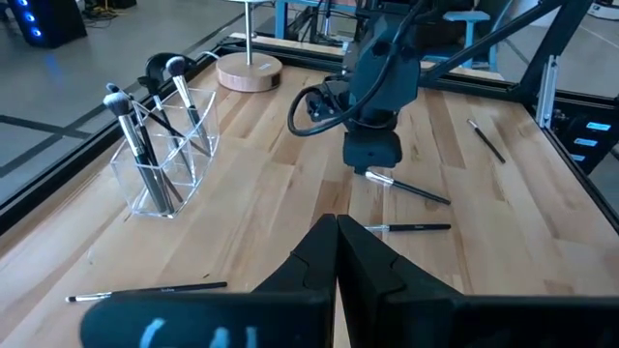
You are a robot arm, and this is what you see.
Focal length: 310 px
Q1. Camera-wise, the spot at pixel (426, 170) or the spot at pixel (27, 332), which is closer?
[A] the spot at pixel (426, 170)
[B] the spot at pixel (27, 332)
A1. [B] the spot at pixel (27, 332)

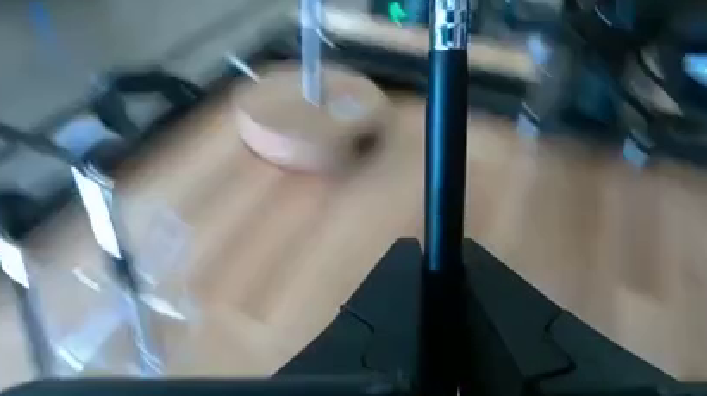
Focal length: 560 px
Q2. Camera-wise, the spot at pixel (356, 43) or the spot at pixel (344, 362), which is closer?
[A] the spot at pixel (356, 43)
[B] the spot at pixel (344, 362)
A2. [B] the spot at pixel (344, 362)

